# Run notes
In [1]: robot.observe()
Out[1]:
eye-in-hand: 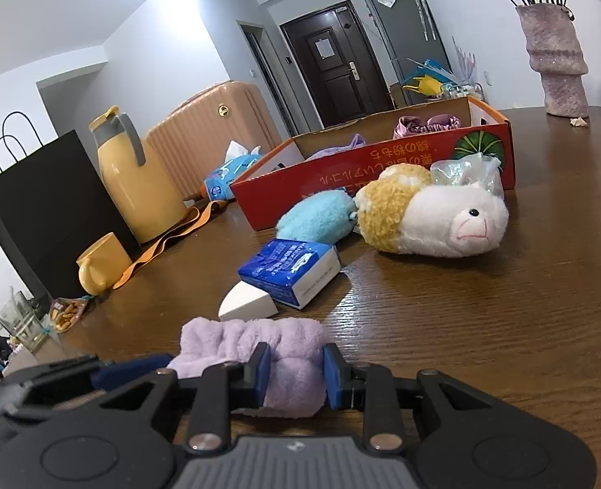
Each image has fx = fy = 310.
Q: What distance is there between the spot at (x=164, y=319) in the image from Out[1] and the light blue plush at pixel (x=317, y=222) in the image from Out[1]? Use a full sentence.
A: The distance from the spot at (x=164, y=319) in the image from Out[1] to the light blue plush at pixel (x=317, y=222) in the image from Out[1] is 188 millimeters.
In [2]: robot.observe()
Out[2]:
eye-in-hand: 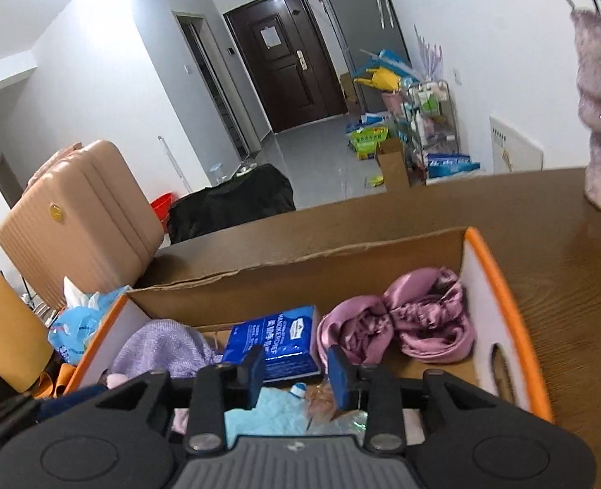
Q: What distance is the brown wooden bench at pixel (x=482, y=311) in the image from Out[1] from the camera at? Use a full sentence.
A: The brown wooden bench at pixel (x=482, y=311) in the image from Out[1] is at a depth of 158 millimeters.
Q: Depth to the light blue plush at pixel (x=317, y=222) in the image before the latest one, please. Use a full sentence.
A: Measured from the camera, the light blue plush at pixel (x=317, y=222) in the image before the latest one is 278 millimeters away.
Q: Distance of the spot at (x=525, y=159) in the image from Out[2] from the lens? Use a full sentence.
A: Looking through the camera, the spot at (x=525, y=159) in the image from Out[2] is about 806 millimeters away.
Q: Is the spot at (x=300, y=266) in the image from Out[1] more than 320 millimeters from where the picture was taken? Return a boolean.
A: false
